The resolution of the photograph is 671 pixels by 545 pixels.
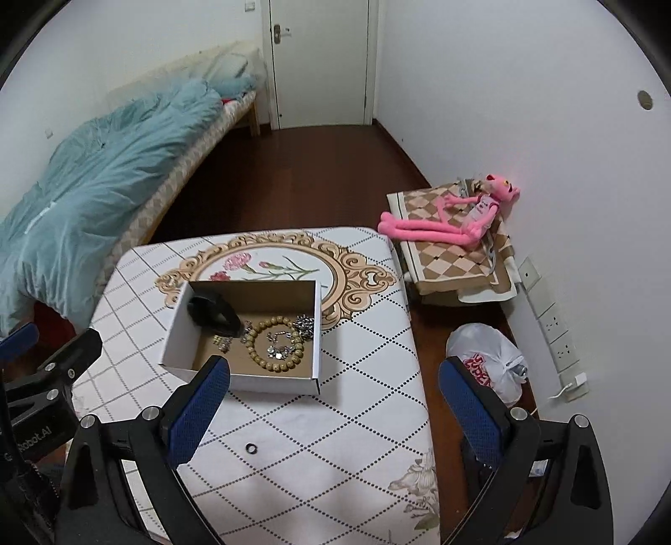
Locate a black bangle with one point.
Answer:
[214, 315]

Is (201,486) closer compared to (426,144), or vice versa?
(201,486)

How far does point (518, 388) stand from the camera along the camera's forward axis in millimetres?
572

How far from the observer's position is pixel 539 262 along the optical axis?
1.857 ft

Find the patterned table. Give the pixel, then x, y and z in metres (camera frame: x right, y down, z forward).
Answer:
(336, 419), at (0.003, 0.154, 0.268)

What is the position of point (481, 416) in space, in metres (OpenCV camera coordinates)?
(0.050, 0.045, 0.070)

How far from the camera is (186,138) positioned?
71.5 centimetres

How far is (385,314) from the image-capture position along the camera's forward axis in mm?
355

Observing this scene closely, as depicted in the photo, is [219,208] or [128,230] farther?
[219,208]

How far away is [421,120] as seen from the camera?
117.9 cm

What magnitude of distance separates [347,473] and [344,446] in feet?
0.109

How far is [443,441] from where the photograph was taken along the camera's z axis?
1.964 feet

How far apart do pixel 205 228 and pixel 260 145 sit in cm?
106.1

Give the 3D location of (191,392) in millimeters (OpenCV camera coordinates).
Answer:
(-51, 38, 77)

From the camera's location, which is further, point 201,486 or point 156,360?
point 156,360

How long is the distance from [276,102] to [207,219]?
1.415 metres

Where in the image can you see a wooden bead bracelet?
[273,361]

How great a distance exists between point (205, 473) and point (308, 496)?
0.407ft

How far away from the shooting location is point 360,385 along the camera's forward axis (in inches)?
11.56

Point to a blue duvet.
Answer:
(92, 176)

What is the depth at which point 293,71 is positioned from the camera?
159.3 centimetres

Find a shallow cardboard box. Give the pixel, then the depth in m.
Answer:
(176, 331), 0.268 m

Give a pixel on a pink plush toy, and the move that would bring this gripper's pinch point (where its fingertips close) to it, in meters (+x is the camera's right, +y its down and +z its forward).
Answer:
(453,218), offset (0.429, -0.276, 0.708)
